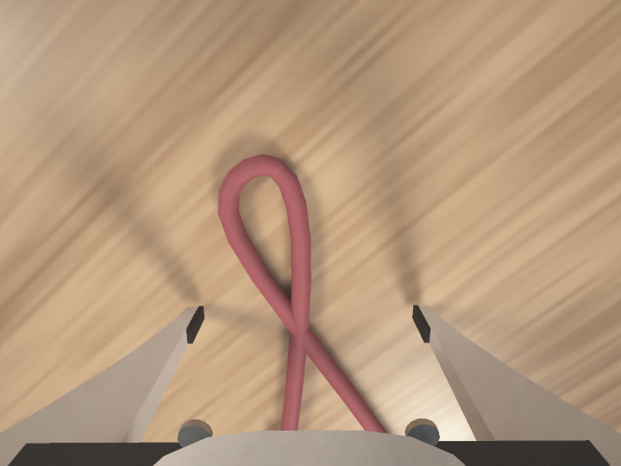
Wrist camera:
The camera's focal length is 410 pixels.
1. What distance separates pixel 461,348 from the camera, in centimeters? Leave out the unit.
11.0
2. Would you say pixel 567,441 sits under 3 centimetres away from the camera?
No
3. How far into the scene is pixel 201,409, counting from the camera, in centimeters? Leave out the unit.
15.1
